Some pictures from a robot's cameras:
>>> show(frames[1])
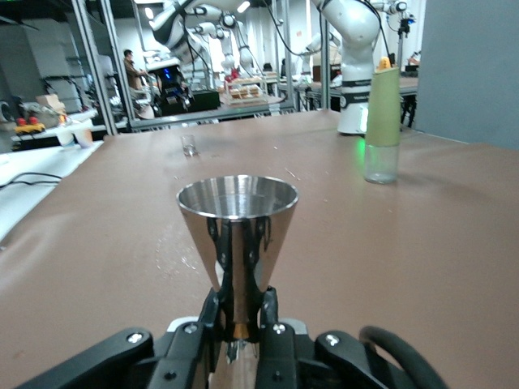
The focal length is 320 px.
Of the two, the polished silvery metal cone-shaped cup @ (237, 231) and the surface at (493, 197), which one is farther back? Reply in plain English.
My answer is the surface at (493, 197).
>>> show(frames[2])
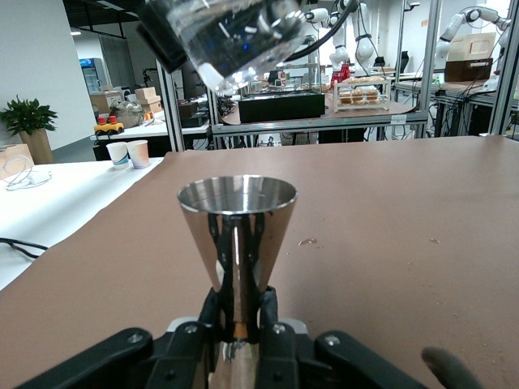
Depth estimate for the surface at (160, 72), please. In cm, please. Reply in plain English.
108.0 centimetres from the camera.
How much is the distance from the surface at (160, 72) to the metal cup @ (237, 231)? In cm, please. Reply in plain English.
roughly 112.0 centimetres
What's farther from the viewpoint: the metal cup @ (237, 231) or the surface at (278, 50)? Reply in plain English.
The surface at (278, 50), it's more distant.
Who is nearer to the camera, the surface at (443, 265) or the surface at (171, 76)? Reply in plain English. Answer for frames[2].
The closer one is the surface at (443, 265).
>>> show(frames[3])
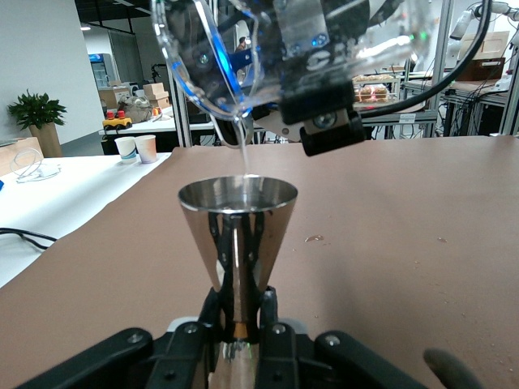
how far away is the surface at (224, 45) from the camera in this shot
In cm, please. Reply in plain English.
I'd estimate 17.2 centimetres.
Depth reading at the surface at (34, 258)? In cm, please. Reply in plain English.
55.4 centimetres, roughly.
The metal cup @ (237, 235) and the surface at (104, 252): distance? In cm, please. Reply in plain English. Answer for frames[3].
Roughly 50.6 centimetres in a straight line.
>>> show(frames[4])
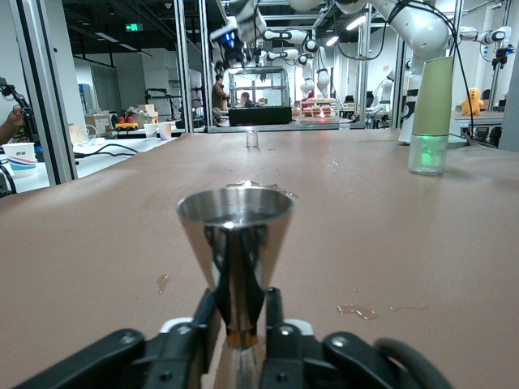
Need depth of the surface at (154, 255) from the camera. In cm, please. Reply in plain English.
Somewhere near 34.4 centimetres.
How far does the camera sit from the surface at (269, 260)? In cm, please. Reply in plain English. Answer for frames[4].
12.2 centimetres from the camera.
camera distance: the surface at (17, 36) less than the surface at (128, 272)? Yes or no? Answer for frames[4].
No.
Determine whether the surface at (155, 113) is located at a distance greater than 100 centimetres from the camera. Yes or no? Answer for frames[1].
Yes.
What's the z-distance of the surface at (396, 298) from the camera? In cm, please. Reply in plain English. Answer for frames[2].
Maybe 39.4 centimetres.
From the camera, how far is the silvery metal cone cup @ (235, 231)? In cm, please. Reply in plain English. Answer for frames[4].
Around 11.1 centimetres.
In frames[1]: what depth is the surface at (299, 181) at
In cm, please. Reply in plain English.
Roughly 75.3 centimetres from the viewpoint.
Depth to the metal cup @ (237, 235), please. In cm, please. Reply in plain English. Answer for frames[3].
That's 11.2 centimetres.
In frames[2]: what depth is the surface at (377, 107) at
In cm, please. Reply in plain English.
I'd say 189.6 centimetres.
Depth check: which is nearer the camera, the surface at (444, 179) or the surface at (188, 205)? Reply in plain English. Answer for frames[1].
The surface at (188, 205) is nearer.
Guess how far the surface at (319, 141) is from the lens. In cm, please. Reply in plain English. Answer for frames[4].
129.0 centimetres, roughly.
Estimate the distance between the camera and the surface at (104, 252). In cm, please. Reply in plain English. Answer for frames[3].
Roughly 53.8 centimetres.
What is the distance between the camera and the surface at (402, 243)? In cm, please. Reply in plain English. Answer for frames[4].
Around 35.7 centimetres.
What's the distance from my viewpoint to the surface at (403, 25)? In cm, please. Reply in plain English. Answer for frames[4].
100.7 centimetres from the camera.
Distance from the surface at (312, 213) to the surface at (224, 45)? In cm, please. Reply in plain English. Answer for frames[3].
~48.5 centimetres
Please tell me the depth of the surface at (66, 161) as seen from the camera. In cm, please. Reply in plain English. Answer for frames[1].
The camera is 122.1 centimetres from the surface at (66, 161).
